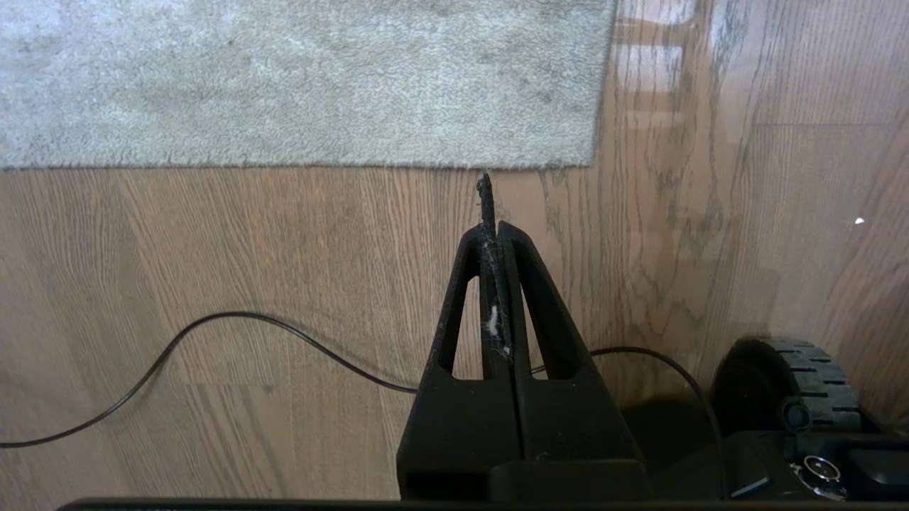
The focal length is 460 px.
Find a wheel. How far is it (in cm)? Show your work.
Location: (775, 370)
Edges: (713, 386), (847, 383)
Apparent size = √((847 - 713)² + (386 - 383)²) = 134 px
True size ≈ 13.7 cm
Distance = focal length × true size / apparent size = 460 × 13.7 / 134 = 47.0 cm
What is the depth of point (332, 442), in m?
0.609
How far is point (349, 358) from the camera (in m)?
0.554
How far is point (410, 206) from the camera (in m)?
0.475
